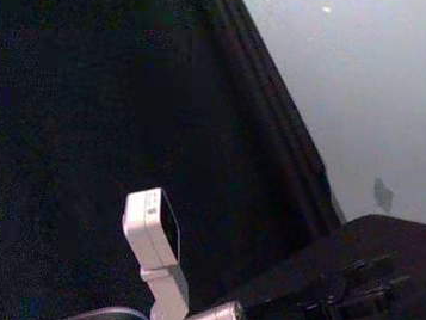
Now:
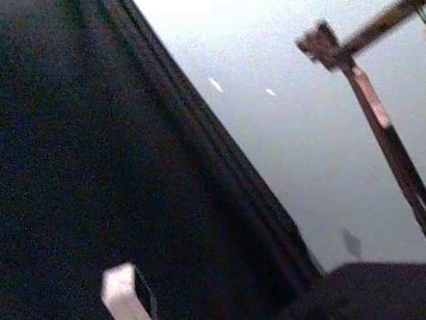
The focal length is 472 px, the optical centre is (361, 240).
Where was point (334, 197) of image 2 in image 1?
[376, 143]
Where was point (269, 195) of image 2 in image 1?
[301, 128]
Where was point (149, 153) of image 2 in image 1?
[180, 58]
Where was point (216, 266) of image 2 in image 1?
[234, 195]
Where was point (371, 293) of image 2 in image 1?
[400, 254]
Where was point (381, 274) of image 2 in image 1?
[412, 235]
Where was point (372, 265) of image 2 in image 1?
[403, 224]
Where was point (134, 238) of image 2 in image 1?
[152, 149]
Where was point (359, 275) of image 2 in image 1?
[387, 232]
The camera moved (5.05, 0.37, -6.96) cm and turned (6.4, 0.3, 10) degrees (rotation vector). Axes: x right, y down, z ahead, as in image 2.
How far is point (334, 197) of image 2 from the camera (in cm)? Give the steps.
Match in image 1: (376, 143)
Lens distortion: small
Corrected for the turn = (376, 143) rotated by (-6.4, -0.3, -10) degrees = (361, 196)
Disparity in x = 361 − 334 = 27 px
Pixels from centre = 361 − 361 = 0 px
Depth = (focal length × move right − pixels from centre × move ahead) ÷ disparity = (472 × 5.05 − 0 × (-6.96)) ÷ 27 = (2383.6 − 0) ÷ 27 = 2383.6 ÷ 27 = 88.3 cm
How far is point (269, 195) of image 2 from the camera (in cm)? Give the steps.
Match in image 1: (301, 128)
Lens distortion: small
Corrected for the turn = (301, 128) rotated by (-6.4, -0.3, -10) degrees = (286, 194)
Disparity in x = 286 − 269 = 17 px
Pixels from centre = 286 − 361 = -75 px
Depth = (focal length × move right − pixels from centre × move ahead) ÷ disparity = (472 × 5.05 − (-75) × (-6.96)) ÷ 17 = (2383.6 − 522) ÷ 17 = 1861.6 ÷ 17 = 109.5 cm
